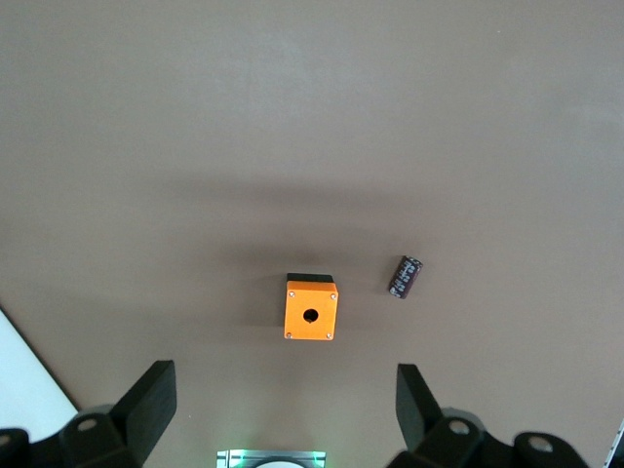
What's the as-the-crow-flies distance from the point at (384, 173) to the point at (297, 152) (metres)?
about 0.129m
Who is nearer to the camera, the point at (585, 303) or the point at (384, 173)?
the point at (384, 173)
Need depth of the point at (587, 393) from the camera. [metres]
about 0.699m
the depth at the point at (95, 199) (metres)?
about 0.526m
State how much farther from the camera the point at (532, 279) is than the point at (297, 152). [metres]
about 0.090m
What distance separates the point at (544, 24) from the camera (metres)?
about 0.505m
